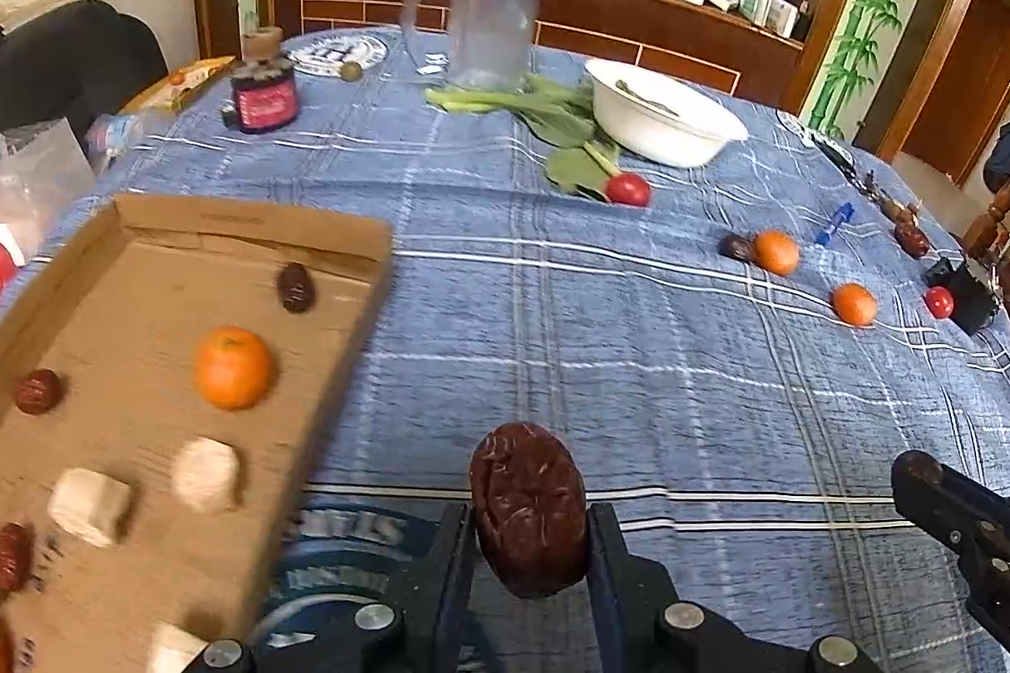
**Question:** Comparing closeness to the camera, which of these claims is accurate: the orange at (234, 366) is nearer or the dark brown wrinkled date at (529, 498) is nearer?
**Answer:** The dark brown wrinkled date is nearer

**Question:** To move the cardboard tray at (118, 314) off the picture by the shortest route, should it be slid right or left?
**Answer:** Left

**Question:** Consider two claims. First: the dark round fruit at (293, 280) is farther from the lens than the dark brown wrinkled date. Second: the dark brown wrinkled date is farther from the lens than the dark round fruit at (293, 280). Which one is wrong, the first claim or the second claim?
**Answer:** The second claim

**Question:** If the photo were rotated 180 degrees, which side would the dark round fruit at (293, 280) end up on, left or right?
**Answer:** Right

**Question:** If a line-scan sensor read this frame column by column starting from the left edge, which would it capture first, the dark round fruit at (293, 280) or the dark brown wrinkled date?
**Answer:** The dark round fruit

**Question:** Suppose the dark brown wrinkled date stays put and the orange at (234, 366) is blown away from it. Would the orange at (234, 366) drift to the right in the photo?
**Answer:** No

